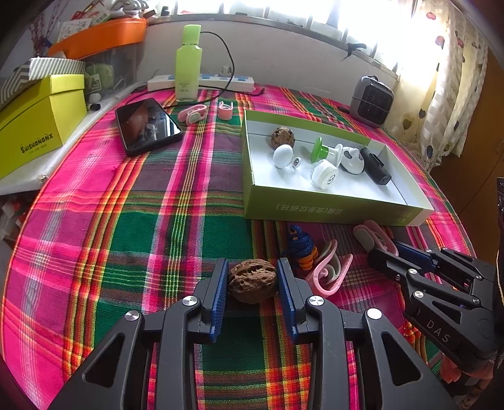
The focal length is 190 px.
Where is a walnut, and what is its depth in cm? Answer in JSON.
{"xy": [252, 282], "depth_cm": 10.1}
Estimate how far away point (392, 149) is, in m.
0.357
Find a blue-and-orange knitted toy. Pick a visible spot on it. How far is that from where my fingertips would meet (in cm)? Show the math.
Where the fingertips would meet: pixel (251, 264), depth ≈ 13.1 cm
Blue-and-orange knitted toy: pixel (301, 248), depth ≈ 12.5 cm
Ahead = object depth − fingertip depth = 12.5 − 13.1 = -0.6 cm
Right of the fingertips ≈ 3.4 cm
Down from the fingertips ≈ -1.2 cm
Total distance = √(ahead² + right² + down²) = √((-0.6)² + 3.4² + (-1.2)²) = 3.7 cm
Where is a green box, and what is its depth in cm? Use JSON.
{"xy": [275, 194], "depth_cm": 13.2}
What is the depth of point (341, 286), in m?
0.130
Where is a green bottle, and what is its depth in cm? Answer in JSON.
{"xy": [188, 61], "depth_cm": 24.3}
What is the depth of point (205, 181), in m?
0.174
